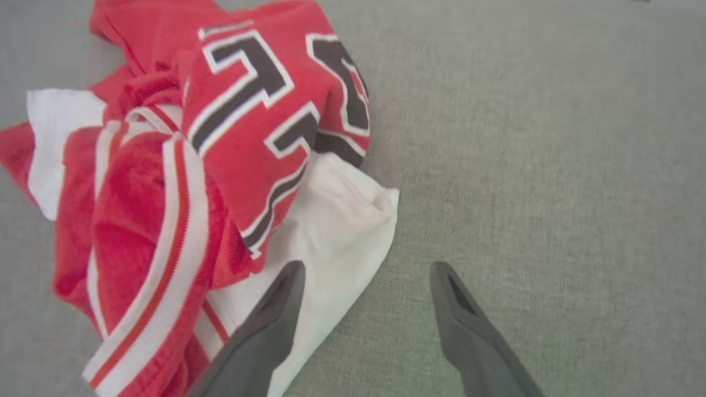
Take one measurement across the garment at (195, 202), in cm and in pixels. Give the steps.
True size ≈ 13.9 cm
Edges: (56, 260), (369, 131)
Size in pixels = √((369 - 56)² + (260 - 131)²) = 339 px
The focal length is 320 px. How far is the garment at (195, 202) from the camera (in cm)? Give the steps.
Distance = focal length × true size / size in pixels = 320 × 13.9 / 339 = 13.1 cm
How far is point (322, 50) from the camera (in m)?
0.125
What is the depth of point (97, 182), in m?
0.123
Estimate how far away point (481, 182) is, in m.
0.177
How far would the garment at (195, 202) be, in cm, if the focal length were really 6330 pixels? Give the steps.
Distance = focal length × true size / size in pixels = 6330 × 13.9 / 339 = 259.5 cm
